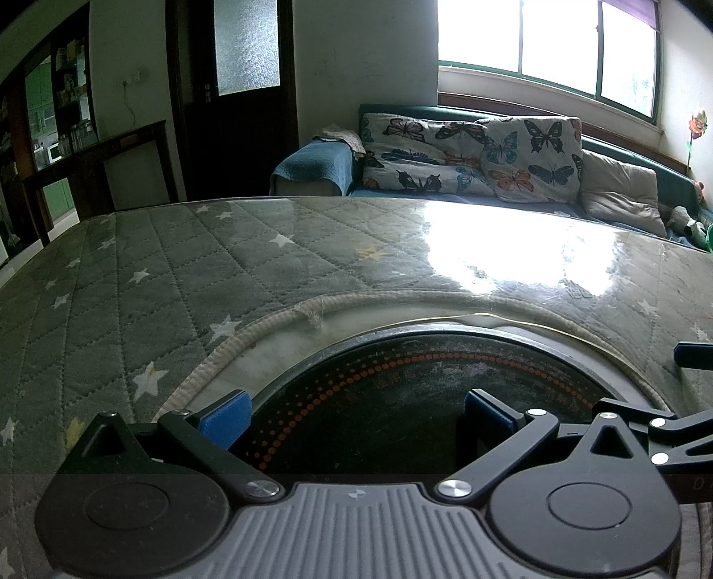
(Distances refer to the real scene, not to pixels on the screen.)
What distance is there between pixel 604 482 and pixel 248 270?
0.841ft

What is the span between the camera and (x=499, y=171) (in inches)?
53.84

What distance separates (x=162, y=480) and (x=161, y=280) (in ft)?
0.776

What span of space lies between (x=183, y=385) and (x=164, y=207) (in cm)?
35.9

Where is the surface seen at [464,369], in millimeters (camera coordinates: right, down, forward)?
(58, 32, 176)

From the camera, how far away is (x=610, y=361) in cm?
17.3

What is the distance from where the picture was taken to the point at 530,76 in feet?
5.758

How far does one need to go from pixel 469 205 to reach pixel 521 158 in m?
1.327

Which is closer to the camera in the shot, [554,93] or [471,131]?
[471,131]

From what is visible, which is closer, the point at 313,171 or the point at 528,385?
the point at 528,385

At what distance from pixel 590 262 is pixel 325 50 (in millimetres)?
1800

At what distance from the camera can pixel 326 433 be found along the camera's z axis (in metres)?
0.147

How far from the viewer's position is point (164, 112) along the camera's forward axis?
5.280 ft

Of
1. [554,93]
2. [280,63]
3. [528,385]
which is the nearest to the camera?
[528,385]

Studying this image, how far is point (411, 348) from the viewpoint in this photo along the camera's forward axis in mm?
189

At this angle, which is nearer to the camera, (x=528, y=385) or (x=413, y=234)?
(x=528, y=385)

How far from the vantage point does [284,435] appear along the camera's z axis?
0.145 metres

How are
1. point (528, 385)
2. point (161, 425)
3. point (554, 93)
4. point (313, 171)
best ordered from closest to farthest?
1. point (161, 425)
2. point (528, 385)
3. point (313, 171)
4. point (554, 93)

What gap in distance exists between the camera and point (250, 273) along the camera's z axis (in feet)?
0.817

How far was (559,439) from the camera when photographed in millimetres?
78

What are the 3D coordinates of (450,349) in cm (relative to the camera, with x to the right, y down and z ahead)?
(5.3, 2.2, 18.8)

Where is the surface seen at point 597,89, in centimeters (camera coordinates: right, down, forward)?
(187.0, -174.8, 162.7)

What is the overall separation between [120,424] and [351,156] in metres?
1.436
